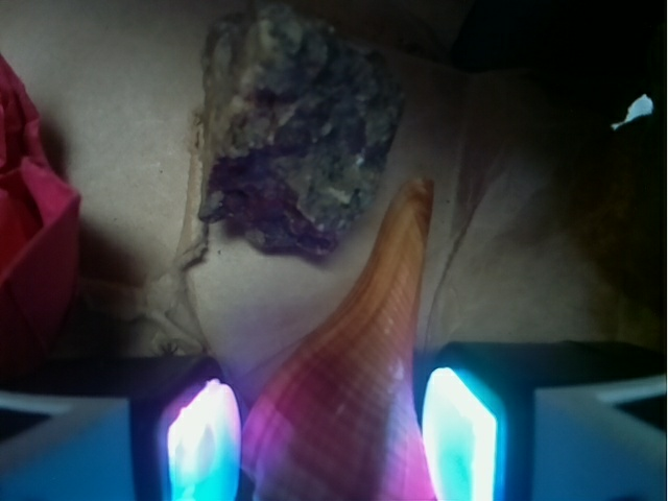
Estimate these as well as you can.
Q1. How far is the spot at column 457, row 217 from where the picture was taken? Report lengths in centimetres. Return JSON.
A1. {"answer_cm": 7.3}

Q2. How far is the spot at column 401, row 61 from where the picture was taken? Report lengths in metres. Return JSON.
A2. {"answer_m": 0.074}

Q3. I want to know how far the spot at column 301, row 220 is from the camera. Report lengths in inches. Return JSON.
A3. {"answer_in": 2.1}

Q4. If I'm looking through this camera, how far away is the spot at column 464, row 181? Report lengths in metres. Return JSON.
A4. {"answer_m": 0.073}

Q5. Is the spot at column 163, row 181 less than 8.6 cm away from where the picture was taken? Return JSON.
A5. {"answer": true}

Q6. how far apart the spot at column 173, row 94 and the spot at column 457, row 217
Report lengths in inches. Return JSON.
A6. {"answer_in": 2.5}

